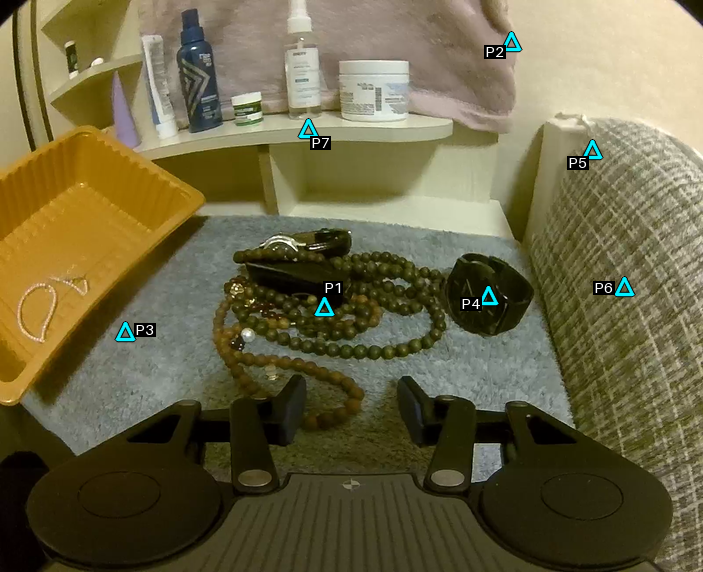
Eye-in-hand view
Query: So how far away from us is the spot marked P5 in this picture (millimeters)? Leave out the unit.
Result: 175
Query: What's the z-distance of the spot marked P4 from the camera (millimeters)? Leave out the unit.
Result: 188
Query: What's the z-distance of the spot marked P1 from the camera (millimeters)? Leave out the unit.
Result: 219
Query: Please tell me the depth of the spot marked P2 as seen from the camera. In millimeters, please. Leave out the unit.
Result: 217
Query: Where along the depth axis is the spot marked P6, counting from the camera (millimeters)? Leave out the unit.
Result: 135
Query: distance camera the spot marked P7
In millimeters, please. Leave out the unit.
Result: 257
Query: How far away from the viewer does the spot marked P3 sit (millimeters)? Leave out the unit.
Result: 215
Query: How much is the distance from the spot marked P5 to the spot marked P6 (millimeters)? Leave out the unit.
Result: 116
